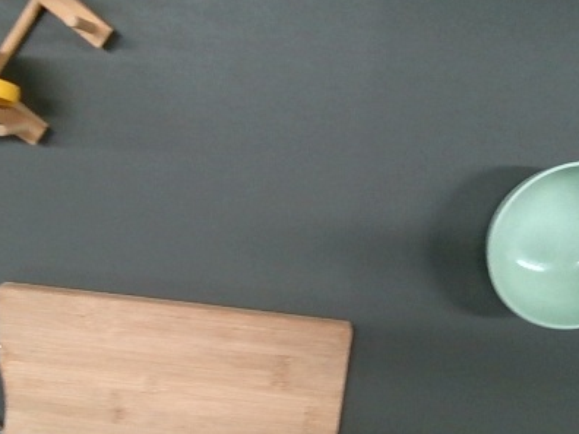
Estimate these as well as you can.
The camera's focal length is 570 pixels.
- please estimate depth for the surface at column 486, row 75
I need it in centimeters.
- 47.3 cm
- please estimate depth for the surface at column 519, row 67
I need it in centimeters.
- 47.2 cm
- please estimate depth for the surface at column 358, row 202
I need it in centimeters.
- 49.7 cm
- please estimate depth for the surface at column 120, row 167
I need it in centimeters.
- 49.8 cm
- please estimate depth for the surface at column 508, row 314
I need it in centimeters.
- 51.2 cm
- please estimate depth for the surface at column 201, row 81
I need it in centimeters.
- 48.2 cm
